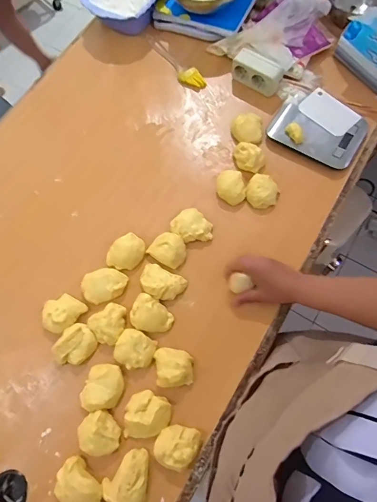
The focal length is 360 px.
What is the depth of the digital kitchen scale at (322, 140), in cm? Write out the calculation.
Opposite edges: (278, 110), (359, 148)
Actual span parallel to the image plane ≈ 18.0 cm
Span in pixels = √((359 - 278)² + (148 - 110)²) = 89 px
Distance = focal length · actual span / span in pixels = 360 · 18.0 / 89 = 72.8 cm
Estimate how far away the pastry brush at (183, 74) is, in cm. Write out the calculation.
Opposite edges: (147, 40), (207, 83)
Actual span parallel to the image plane ≈ 16.9 cm
Span in pixels = √((207 - 147)² + (83 - 40)²) = 74 px
Distance = focal length · actual span / span in pixels = 360 · 16.9 / 74 = 82.2 cm
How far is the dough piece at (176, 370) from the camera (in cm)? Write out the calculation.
Opposite edges: (171, 348), (171, 387)
Actual span parallel to the image plane ≈ 6.4 cm
Span in pixels = 387 - 348 = 39 px
Distance = focal length · actual span / span in pixels = 360 · 6.4 / 39 = 59.1 cm
